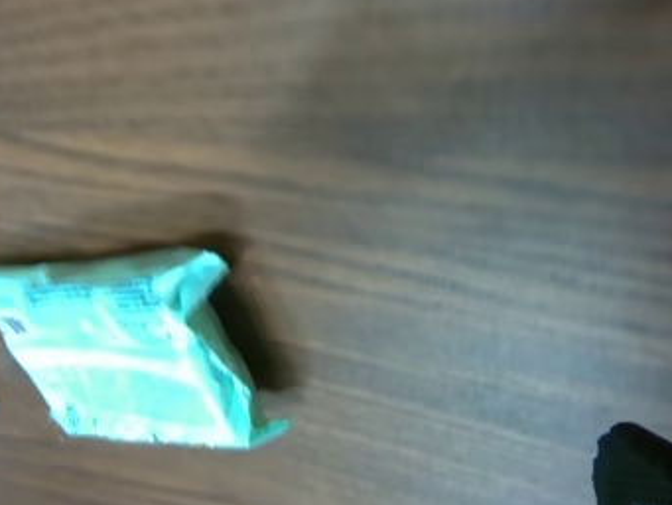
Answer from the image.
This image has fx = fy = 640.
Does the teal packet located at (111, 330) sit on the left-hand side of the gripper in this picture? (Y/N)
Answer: Y
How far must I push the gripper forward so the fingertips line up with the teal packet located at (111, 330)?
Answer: 102mm more.
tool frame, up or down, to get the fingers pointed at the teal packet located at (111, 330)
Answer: It's down in the gripper's frame.
